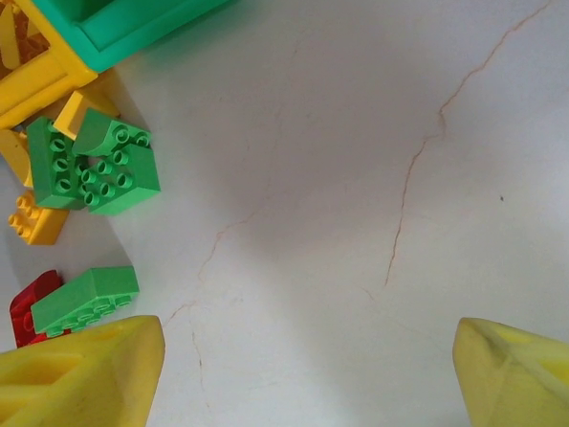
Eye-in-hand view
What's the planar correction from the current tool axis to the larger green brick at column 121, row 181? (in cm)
Left: 11.9cm, down: 2.4cm.
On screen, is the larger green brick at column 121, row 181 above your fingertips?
Yes.
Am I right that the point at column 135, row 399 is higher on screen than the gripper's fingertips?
No.
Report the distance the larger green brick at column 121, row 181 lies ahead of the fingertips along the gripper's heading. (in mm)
149mm.
